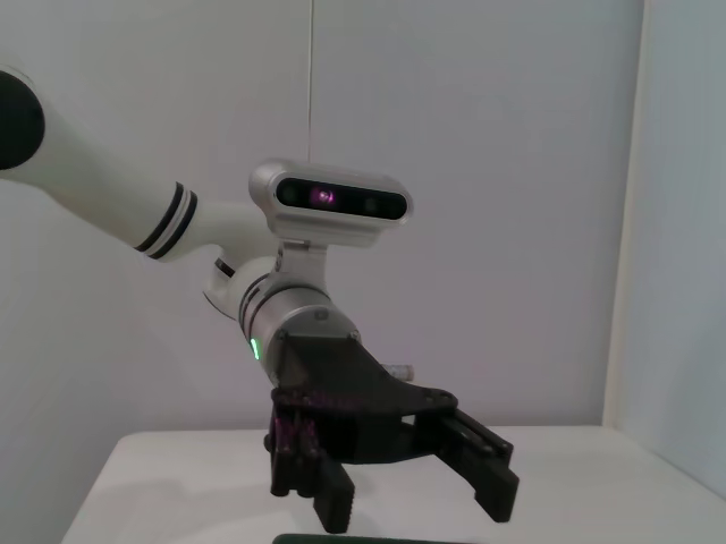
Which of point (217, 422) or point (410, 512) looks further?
point (217, 422)

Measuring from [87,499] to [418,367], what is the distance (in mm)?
383

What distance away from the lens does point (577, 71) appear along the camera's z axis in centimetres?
80.1

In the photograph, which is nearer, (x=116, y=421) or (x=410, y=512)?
(x=410, y=512)

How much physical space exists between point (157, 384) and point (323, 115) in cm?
35.3

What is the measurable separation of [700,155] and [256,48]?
0.471m

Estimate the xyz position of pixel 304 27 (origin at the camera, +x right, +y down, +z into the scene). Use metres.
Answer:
(-0.071, -0.264, 0.739)

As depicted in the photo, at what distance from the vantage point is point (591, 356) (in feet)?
2.822

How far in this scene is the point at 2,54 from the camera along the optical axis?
689 mm

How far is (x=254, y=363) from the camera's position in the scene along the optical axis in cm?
78.9

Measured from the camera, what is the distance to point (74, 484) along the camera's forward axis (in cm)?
77.2

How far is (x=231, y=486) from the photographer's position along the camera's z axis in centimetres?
63.7

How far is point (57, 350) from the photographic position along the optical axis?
748mm

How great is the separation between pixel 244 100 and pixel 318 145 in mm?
91

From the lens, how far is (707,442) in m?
0.689

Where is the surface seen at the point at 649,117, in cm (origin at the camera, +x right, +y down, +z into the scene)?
(31.8, -17.9, 79.1)

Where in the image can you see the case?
(369, 543)
